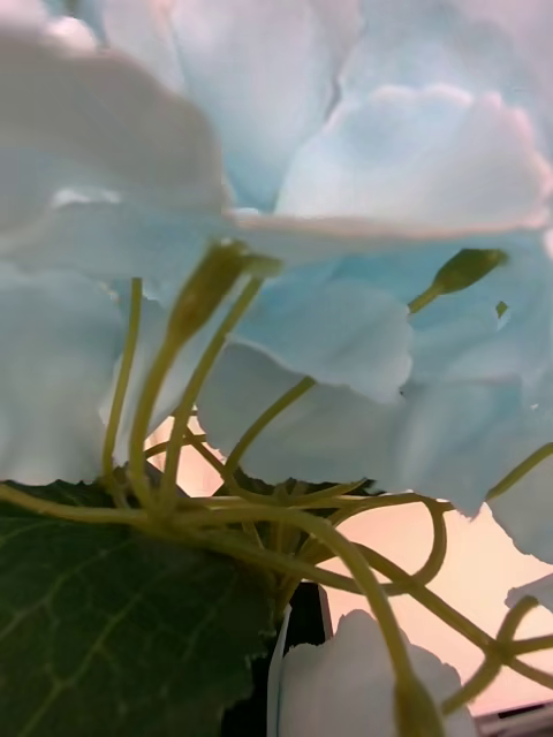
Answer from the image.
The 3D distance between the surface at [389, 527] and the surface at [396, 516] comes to 1.3 cm.
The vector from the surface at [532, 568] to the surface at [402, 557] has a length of 15.4 cm.
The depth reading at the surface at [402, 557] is 45.4 cm.
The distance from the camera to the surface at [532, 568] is 48.3 cm.
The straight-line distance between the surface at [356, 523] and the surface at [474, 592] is 16.4 cm.
